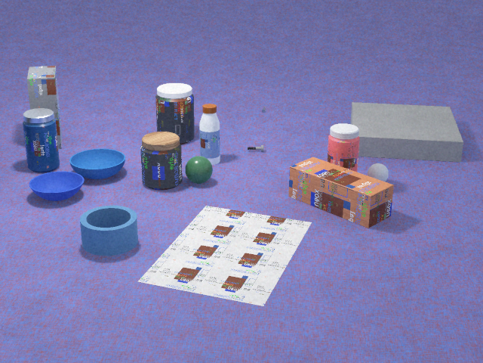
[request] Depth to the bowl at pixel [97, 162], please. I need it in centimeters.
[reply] The bowl at pixel [97, 162] sits about 164 cm away.
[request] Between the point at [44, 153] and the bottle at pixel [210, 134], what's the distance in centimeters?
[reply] Roughly 35 cm.
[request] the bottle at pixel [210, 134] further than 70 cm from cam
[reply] yes
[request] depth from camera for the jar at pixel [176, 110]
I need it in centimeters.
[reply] That's 172 cm.
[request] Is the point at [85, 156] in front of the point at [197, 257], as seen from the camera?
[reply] no
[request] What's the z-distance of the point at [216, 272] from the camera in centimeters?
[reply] Somewhere near 124 cm.
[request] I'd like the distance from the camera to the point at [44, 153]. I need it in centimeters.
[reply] The camera is 159 cm from the point at [44, 153].
